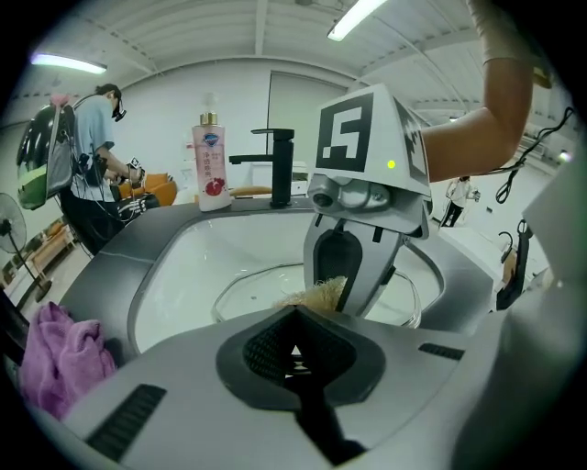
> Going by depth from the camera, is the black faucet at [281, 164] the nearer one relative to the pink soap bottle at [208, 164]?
no
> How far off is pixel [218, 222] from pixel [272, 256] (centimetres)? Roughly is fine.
16 centimeters or so.
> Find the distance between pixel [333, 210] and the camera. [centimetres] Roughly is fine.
Maybe 14 centimeters.
